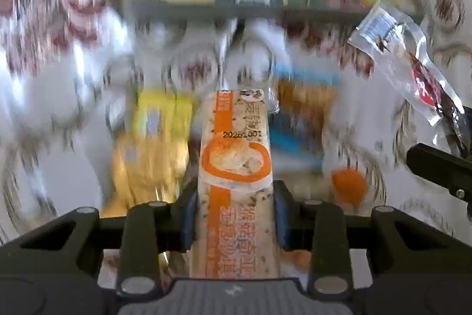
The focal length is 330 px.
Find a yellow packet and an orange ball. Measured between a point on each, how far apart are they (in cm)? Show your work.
Yellow packet: pixel (161, 121), depth ≈ 28.3 cm
Orange ball: pixel (349, 185), depth ≈ 26.7 cm
Gap in the image plane ≈ 17.2 cm
Depth gap = 28.3 - 26.7 = 1.6 cm
Straight-line distance = sqrt(gap in the image plane^2 + depth gap^2) = sqrt(17.2^2 + 1.6^2) = 17.3 cm
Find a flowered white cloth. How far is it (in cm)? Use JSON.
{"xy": [10, 67], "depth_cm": 26.5}
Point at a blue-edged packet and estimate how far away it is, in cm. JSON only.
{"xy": [302, 107], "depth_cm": 31.9}
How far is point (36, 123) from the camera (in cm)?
26.5
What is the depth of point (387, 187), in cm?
28.5
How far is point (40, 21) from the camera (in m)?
0.299
